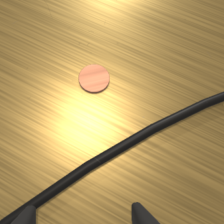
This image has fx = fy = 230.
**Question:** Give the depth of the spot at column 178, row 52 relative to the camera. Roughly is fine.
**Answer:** 16 cm

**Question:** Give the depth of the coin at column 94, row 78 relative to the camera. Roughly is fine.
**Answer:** 14 cm

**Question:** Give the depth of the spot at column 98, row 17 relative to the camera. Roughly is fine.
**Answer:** 16 cm

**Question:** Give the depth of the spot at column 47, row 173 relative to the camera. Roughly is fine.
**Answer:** 13 cm

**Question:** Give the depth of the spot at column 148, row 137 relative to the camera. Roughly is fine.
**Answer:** 14 cm

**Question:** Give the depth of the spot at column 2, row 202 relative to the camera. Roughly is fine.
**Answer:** 12 cm

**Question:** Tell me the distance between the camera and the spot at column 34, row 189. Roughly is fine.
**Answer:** 12 cm

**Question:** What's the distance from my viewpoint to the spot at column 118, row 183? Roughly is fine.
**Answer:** 13 cm

